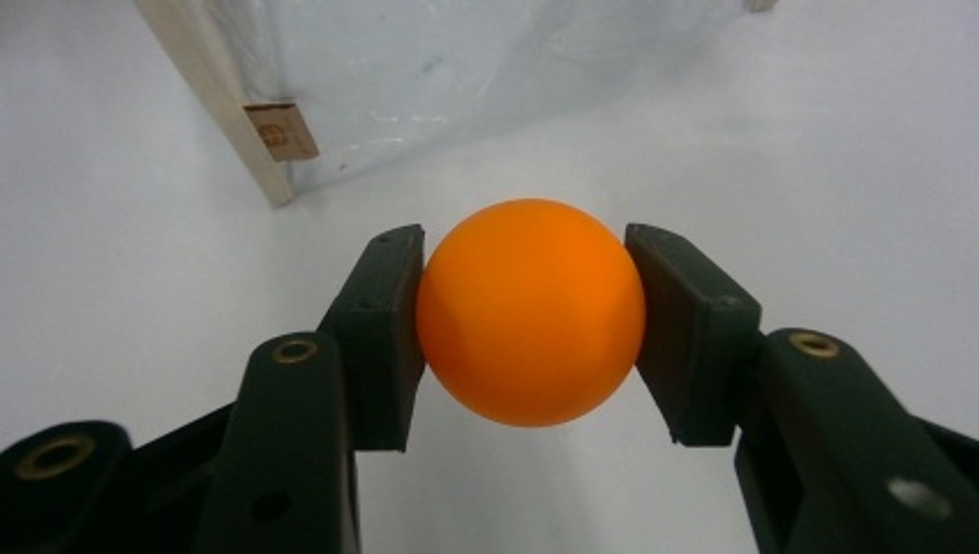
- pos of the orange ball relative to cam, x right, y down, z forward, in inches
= (0.3, 0.2, 3.3)
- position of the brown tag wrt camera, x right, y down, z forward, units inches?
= (-3.0, -2.2, 7.0)
